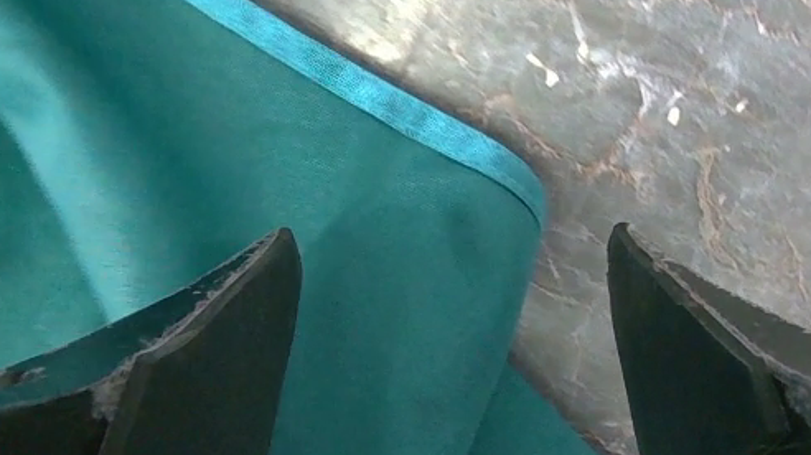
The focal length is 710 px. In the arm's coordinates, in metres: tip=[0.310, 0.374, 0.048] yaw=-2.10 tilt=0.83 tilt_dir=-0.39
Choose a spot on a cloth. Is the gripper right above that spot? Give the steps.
Cloth: pixel (63, 121)
Spot straight below the gripper: (471, 224)
Gap right in the picture ≈ -0.101 m
Gap up in the picture ≈ 0.026 m
Picture right, in the arm's axes = (cos(yaw), sin(yaw)) = (cos(-2.10), sin(-2.10)) = (-0.505, -0.863)
Picture up, in the arm's axes = (-sin(yaw), cos(yaw)) = (0.863, -0.505)
Move = gap right × picture right + gap up × picture up = -0.101 × (-0.505, -0.863) + 0.026 × (0.863, -0.505) = (0.073, 0.074) m
New position = tip + move = (0.310, 0.374) + (0.073, 0.074) = (0.383, 0.448) m
Distance to move = √(0.073² + 0.074²) = 0.104 m
Lined up (within 0.02 m)? 0.104 ≥ 0.02, so no
